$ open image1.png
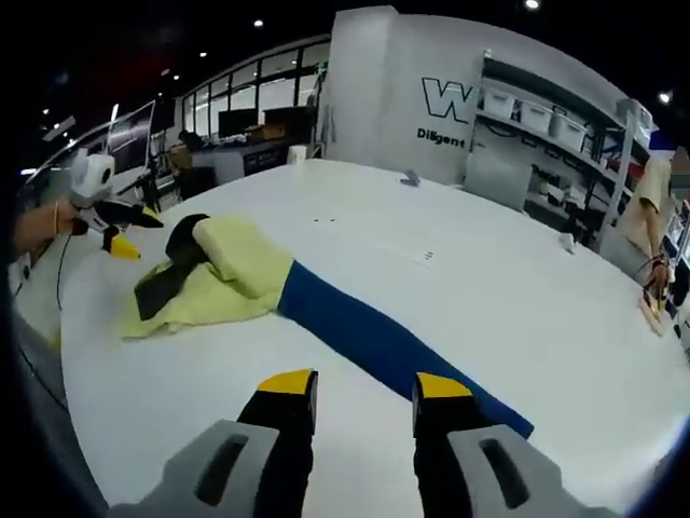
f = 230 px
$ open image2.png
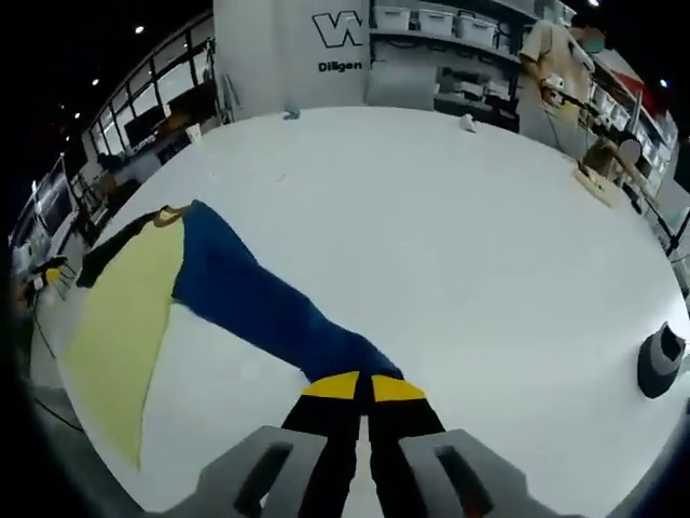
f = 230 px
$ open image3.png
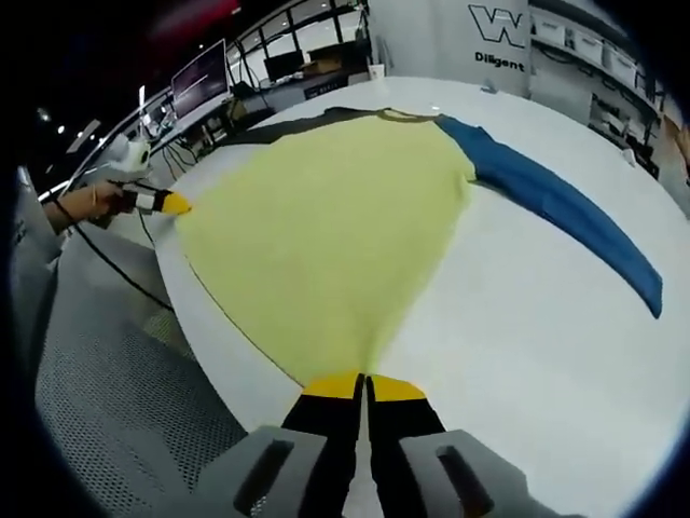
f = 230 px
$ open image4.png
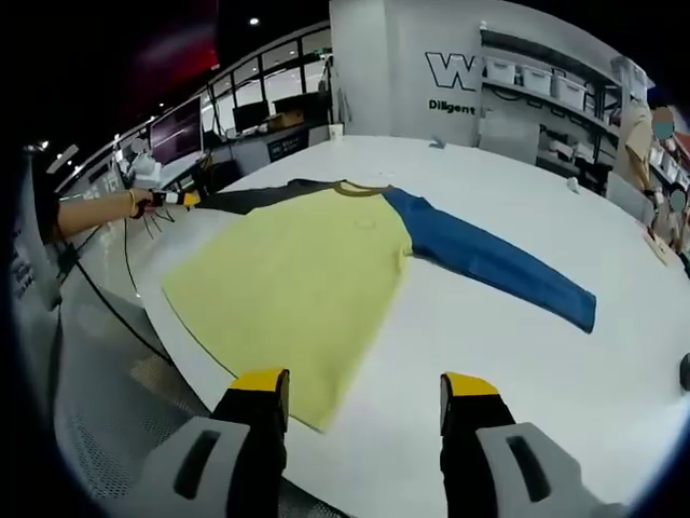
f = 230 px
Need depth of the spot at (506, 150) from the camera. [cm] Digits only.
128.2
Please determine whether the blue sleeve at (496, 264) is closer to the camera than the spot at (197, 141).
Yep
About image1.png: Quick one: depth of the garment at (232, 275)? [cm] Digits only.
26.4
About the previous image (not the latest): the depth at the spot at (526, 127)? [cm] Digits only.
31.9
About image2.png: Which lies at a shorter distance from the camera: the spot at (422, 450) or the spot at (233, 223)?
spot at (422, 450)
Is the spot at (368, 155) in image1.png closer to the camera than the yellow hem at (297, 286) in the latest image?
Nope
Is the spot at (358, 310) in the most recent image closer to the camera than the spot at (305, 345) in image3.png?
Nope
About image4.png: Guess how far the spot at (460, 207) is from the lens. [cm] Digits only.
40.9
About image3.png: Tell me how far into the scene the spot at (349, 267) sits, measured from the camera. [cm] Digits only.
16.8
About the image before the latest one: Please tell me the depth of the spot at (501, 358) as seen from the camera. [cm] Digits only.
11.1
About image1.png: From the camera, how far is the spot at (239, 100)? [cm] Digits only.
322.9
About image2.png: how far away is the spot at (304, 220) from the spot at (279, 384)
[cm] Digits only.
20.9
